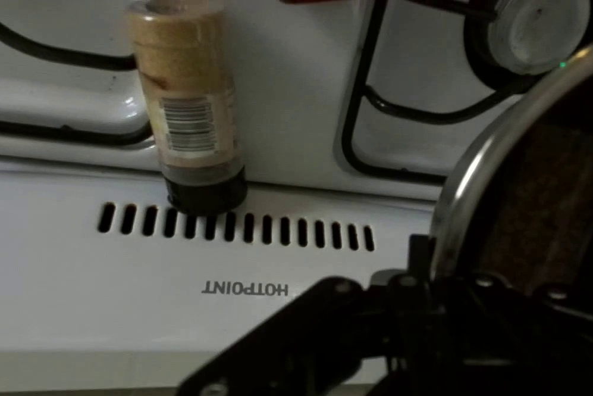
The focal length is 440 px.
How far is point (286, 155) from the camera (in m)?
0.280
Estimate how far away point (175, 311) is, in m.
0.217
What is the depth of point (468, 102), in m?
0.306
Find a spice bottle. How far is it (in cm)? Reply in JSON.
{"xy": [173, 25], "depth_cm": 18.3}
